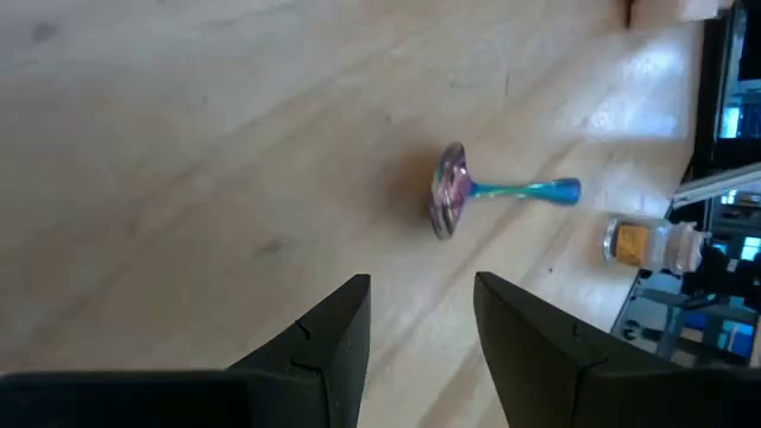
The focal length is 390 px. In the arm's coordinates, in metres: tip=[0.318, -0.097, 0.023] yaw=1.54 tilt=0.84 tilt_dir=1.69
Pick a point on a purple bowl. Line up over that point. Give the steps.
Purple bowl: at (450, 196)
Spot straight below the gripper: (362, 265)
Error right in the picture ~ 0.031 m
Error up in the picture ~ 0.019 m
Picture right, in the arm's axes = (cos(yaw), sin(yaw)) = (cos(1.54), sin(1.54)) = (0.031, 1.000)
Picture up, in the arm's axes = (-sin(yaw), cos(yaw)) = (-1.000, 0.031)
Move = error right * picture right + error up * picture up = 0.031 * (0.031, 1.000) + 0.019 * (-1.000, 0.031) = (-0.018, 0.032) m
Goal = tip + move = (0.318, -0.097) + (-0.018, 0.032) = (0.300, -0.065) m
Distance to move = sqrt((-0.018)**2 + 0.032**2) = 0.037 m
Already lined up (within 0.02 m)? 0.037 >= 0.02, so no
